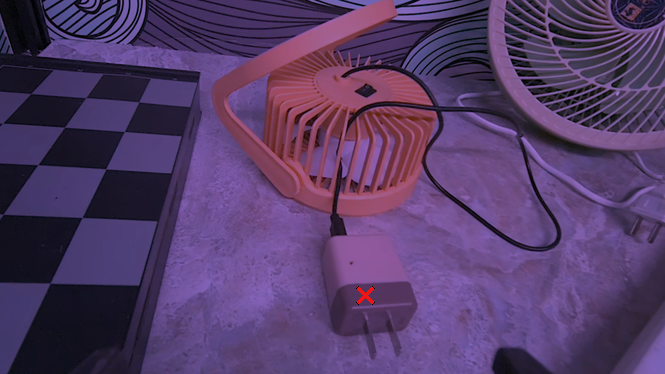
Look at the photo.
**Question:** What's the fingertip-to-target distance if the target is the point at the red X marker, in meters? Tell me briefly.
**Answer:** 0.100 m, roughly.

